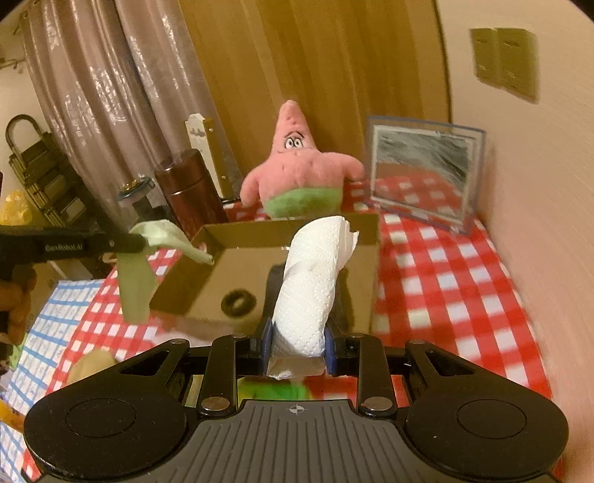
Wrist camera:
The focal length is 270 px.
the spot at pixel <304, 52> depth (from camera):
17.3 inches
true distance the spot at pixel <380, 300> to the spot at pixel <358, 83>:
16.6 inches
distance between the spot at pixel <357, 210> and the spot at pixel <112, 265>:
77.7 inches
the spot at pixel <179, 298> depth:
17.9 inches
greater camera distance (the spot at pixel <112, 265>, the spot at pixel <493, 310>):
the spot at pixel <112, 265>
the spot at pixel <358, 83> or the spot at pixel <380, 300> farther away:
the spot at pixel <358, 83>
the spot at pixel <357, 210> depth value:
21.1 inches
